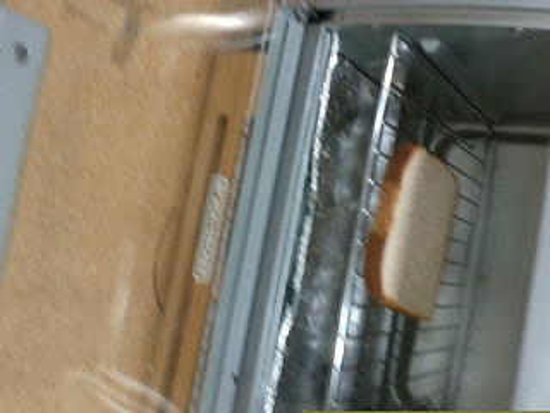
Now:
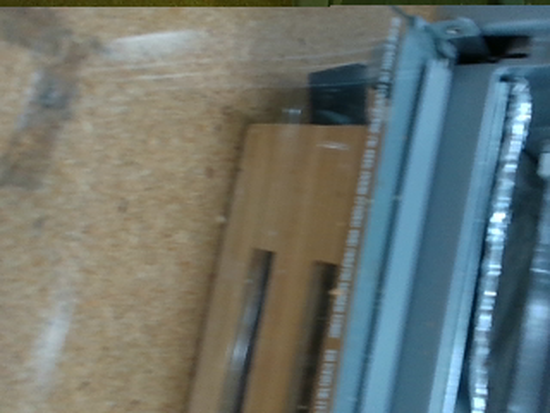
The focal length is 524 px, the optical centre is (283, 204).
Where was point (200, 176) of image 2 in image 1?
[193, 77]
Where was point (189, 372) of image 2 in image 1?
[187, 177]
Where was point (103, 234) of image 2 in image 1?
[149, 94]
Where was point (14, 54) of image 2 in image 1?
[118, 8]
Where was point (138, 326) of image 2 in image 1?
[163, 143]
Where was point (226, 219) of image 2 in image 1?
[206, 102]
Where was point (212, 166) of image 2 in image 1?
[199, 72]
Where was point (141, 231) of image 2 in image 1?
[165, 97]
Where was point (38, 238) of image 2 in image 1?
[124, 89]
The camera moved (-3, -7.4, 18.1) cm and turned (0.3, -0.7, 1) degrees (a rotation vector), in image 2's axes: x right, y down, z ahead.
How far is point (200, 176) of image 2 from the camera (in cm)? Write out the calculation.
Same point in image 1: (193, 77)
Lens distortion: small
Without the rotation = (193, 77) rotated by (-0.3, 0.7, -1) degrees = (198, 82)
Disparity in y = 82 - 176 = -94 px
Pixels from centre = 82 - 204 = -122 px
Depth = (focal length × move down - pixels from centre × move ahead) / disparity = (524 × (-7.4) - (-122) × 18.1) / (-94) = (-3877.6 - (-2208.2)) / (-94) = -1669.4 / (-94) = 17.8 cm
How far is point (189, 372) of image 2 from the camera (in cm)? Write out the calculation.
Same point in image 1: (187, 177)
Lens distortion: small
Without the rotation = (187, 177) rotated by (-0.3, 0.7, -1) degrees = (193, 181)
Disparity in y = 181 - 372 = -191 px
Pixels from centre = 181 - 204 = -23 px
Depth = (focal length × move down - pixels from centre × move ahead) / disparity = (524 × (-7.4) - (-23) × 18.1) / (-191) = (-3877.6 - (-416.3)) / (-191) = -3461.3 / (-191) = 18.1 cm
